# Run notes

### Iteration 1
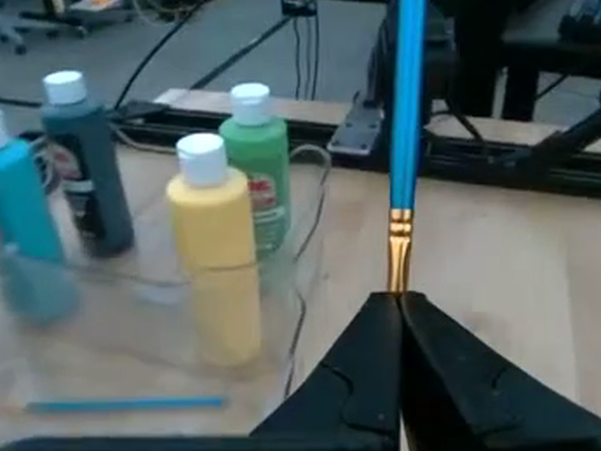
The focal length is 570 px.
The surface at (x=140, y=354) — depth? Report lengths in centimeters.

~42.4cm

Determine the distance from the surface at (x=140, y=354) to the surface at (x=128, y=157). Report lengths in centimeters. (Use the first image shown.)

~33.0cm

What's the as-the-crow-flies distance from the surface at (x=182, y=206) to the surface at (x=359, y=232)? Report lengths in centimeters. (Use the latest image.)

~24.0cm


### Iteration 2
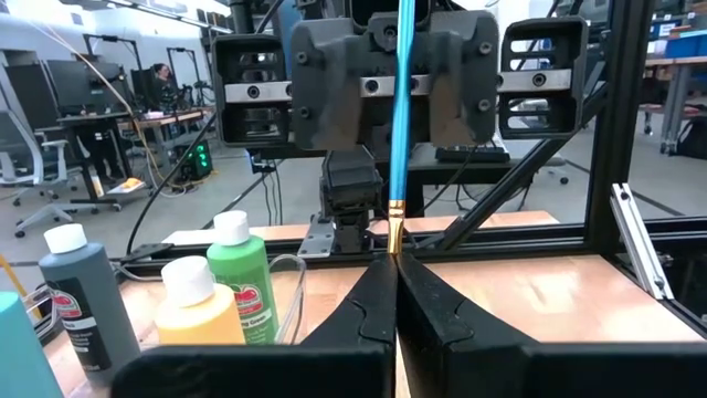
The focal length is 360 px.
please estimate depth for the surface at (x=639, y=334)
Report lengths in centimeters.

~36.0cm


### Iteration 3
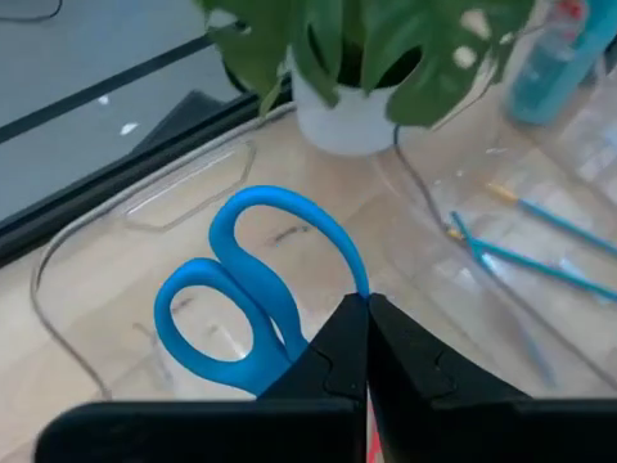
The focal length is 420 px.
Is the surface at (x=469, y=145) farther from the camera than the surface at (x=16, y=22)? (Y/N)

N

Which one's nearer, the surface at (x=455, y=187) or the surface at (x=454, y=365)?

The surface at (x=454, y=365)


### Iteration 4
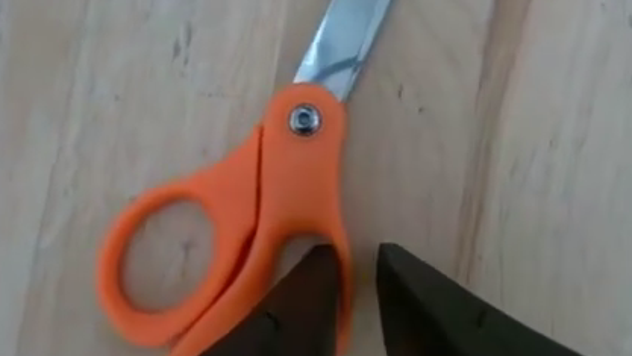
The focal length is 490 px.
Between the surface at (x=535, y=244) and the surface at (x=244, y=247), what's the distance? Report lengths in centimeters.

~6.3cm

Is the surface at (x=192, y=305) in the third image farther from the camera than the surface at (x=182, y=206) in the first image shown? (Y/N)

N

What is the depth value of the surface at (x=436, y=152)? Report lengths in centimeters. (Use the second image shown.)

~83.3cm

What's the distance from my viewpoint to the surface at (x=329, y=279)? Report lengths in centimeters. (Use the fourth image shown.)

~8.8cm

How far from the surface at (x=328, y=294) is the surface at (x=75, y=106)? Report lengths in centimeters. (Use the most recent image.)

~7.1cm

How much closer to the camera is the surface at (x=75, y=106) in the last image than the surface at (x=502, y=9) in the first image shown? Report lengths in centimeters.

73.0cm

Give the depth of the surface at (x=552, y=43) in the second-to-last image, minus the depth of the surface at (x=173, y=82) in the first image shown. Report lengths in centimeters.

-288.7cm

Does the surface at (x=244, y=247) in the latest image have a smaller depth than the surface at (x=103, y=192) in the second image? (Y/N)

Y

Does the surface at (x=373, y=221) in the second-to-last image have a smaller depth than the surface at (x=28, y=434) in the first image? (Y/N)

Y

